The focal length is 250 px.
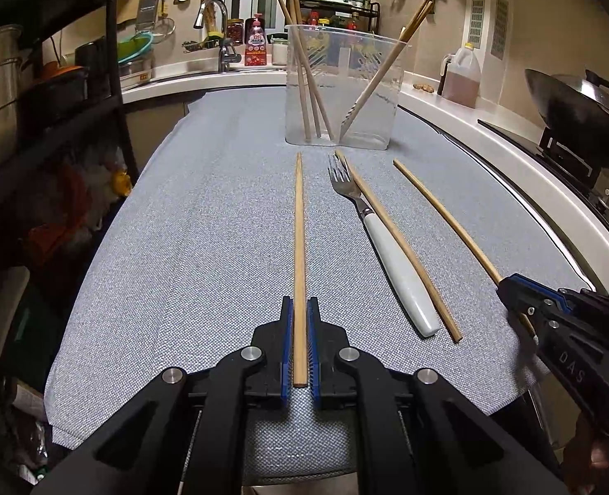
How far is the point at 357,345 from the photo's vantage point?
0.393 feet

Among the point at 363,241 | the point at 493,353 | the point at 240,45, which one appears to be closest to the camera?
the point at 493,353

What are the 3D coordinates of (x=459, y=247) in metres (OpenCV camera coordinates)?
(0.127, 0.001, 0.180)

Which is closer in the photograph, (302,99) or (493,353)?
(493,353)

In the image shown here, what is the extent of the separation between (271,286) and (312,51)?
259mm

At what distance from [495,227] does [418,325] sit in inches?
6.72

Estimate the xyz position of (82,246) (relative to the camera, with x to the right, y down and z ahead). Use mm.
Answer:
(-627, 2, 511)

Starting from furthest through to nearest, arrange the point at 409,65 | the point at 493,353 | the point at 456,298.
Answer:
the point at 409,65
the point at 456,298
the point at 493,353

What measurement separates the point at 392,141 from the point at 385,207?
0.196 m

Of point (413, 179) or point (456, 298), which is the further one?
point (413, 179)

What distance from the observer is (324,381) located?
0.233ft

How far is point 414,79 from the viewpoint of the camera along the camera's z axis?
754 mm

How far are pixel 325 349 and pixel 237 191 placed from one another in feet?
0.550

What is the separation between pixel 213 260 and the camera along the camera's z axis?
0.154 m

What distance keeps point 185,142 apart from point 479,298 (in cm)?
37.5

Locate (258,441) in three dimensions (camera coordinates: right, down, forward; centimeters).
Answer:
(-1.9, 8.1, 8.1)

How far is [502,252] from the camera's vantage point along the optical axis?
0.181 m

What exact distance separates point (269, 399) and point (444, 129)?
52.2 cm

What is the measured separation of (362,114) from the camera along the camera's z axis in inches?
11.37

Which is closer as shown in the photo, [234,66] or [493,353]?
[493,353]

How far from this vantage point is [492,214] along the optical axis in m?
0.225

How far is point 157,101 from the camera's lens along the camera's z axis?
60.0 cm

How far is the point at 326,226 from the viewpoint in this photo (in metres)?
0.187
